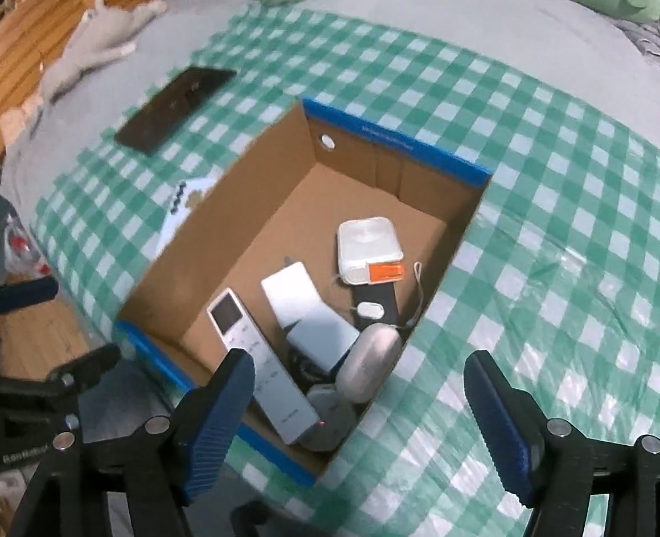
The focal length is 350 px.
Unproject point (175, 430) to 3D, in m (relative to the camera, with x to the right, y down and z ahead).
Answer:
(-0.042, 0.042, 0.080)

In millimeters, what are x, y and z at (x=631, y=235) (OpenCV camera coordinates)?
(381, -45, 321)

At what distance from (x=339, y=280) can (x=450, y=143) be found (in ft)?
0.758

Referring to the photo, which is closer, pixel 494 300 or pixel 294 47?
pixel 494 300

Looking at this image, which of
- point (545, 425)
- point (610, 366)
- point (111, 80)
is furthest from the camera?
point (111, 80)

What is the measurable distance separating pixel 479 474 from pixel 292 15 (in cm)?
82.5

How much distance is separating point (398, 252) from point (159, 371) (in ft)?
0.932

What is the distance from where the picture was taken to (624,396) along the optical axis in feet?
0.844

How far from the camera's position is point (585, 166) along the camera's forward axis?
0.370 m

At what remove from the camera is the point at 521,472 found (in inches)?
2.64

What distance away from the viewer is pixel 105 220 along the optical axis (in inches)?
18.48

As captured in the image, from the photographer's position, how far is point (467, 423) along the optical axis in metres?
0.289

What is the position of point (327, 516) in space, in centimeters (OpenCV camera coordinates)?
(-0.7, 23.9, 27.8)

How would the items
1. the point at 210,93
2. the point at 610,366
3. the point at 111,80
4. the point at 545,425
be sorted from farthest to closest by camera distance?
the point at 111,80, the point at 210,93, the point at 610,366, the point at 545,425

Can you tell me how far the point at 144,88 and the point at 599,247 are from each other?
860 mm

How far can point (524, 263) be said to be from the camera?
340mm

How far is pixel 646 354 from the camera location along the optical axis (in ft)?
0.868

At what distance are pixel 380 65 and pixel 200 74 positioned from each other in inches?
13.79

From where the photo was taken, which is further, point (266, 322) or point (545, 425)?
point (266, 322)

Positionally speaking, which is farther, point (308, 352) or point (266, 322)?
point (266, 322)

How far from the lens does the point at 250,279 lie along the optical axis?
0.385 m

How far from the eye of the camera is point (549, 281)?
1.075 ft

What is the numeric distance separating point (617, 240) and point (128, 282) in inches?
24.85
